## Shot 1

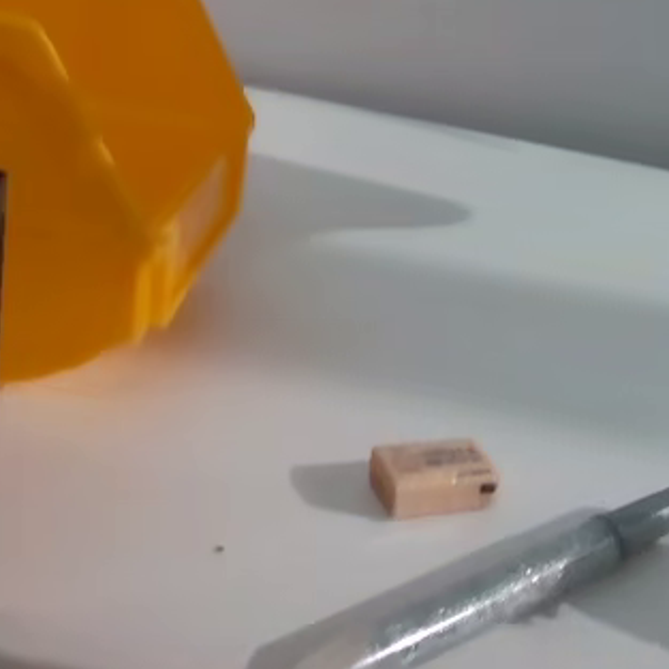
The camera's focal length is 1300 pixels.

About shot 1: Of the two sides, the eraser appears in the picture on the right.
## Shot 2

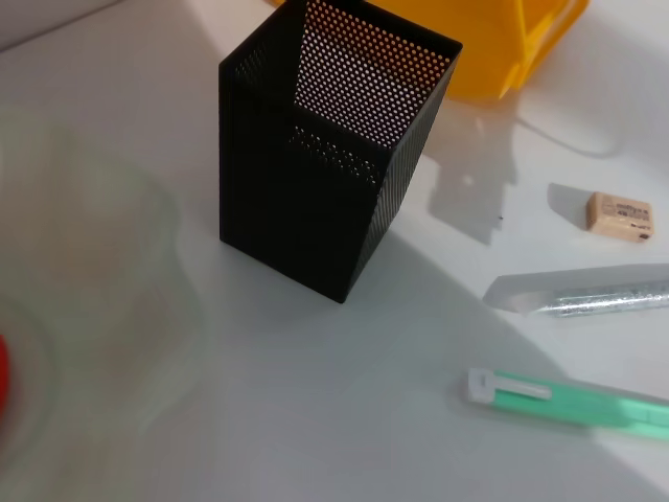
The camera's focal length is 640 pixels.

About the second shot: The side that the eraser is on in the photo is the right.
